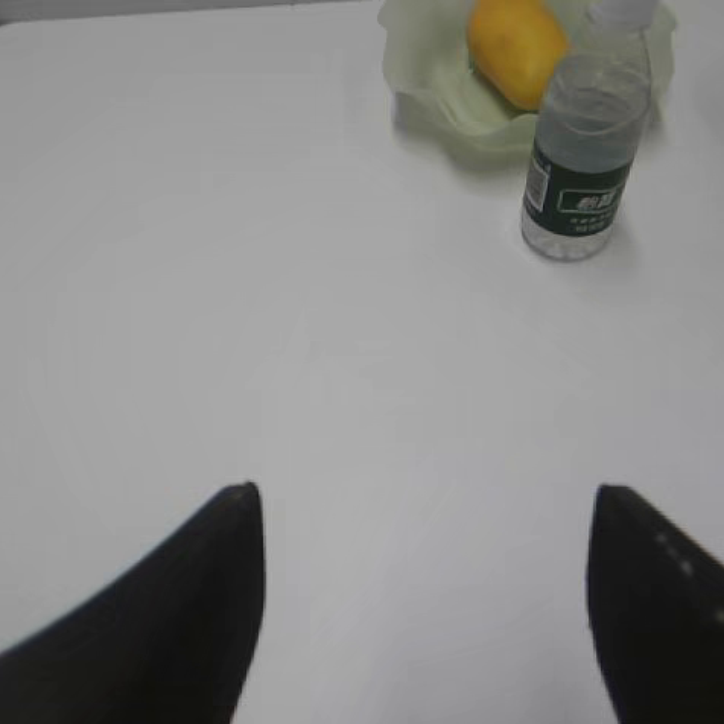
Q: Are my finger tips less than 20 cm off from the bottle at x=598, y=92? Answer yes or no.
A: no
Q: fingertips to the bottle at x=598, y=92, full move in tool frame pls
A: 9.2 cm to the right; 5.6 cm up; 30.1 cm forward
